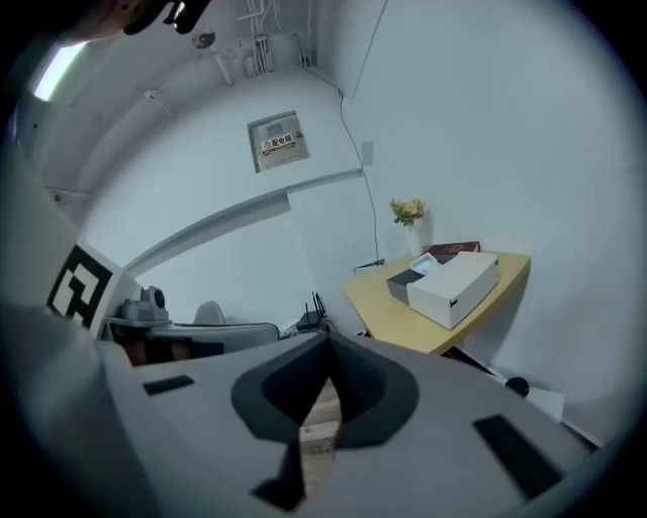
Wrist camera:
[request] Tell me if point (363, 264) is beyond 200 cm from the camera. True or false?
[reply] false
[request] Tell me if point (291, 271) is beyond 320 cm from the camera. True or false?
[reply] false
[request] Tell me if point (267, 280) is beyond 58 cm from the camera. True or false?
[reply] true
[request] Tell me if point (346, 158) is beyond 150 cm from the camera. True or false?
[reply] false
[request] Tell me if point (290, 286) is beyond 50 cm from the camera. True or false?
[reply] true
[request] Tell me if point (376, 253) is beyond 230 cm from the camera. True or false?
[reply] false
